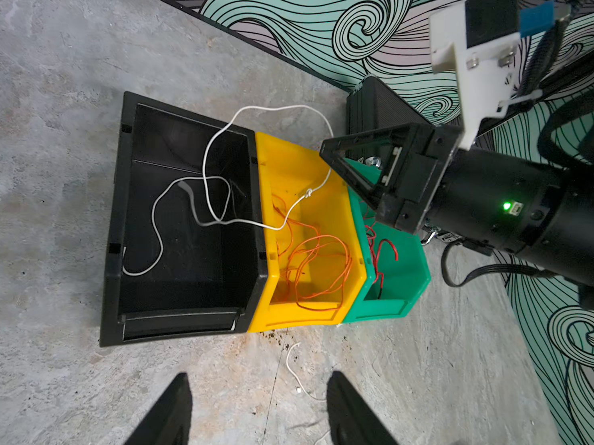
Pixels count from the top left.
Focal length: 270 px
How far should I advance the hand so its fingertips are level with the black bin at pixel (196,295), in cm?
15.0 cm.
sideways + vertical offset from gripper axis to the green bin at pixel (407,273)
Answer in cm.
Right 20.4 cm, down 12.7 cm.
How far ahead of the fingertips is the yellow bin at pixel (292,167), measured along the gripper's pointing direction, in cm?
25.3 cm.
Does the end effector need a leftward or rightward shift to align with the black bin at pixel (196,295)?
Left.
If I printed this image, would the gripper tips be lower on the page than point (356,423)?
No.
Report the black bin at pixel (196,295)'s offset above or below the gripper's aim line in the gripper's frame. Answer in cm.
Down 8.8 cm.
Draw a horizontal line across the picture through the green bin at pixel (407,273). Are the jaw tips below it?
Yes.
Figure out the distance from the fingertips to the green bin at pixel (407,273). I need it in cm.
33.6 cm.
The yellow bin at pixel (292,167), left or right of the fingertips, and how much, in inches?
Right 1.7 in.
